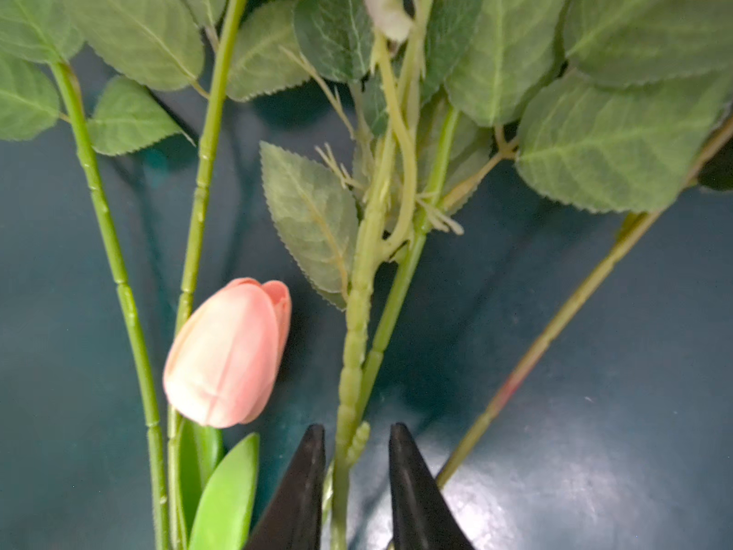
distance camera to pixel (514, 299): 10.7 centimeters
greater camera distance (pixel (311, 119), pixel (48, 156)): pixel (48, 156)
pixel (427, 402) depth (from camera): 11.2 centimeters
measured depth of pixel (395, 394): 11.4 centimeters
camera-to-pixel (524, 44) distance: 7.8 centimeters
